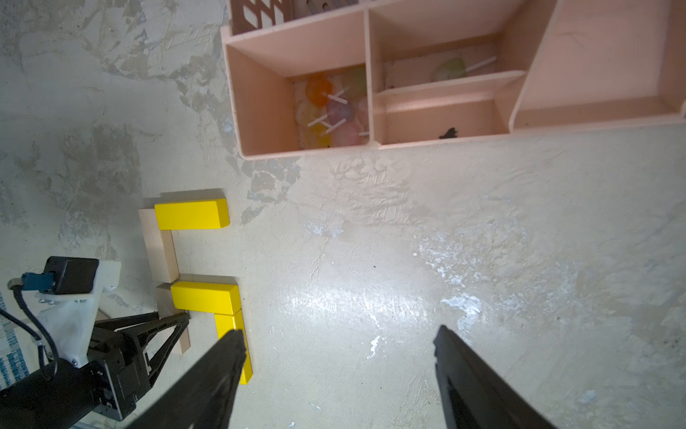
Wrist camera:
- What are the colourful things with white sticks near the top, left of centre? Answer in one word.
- Lollipops
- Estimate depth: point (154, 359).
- The camera is separated from point (154, 359) by 26.9 cm.
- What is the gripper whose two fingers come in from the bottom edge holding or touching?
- It isn't holding or touching anything.
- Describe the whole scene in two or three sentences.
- A pale pink organizer with several compartments sits along the top of a mottled grey surface, with lollipops in some of its sections. On the left, yellow and plain wood-coloured bars are laid out next to a black robotic gripper with cables. Two dark, blurry gripper fingers reach in from the bottom edge, and most of the middle of the surface is empty.
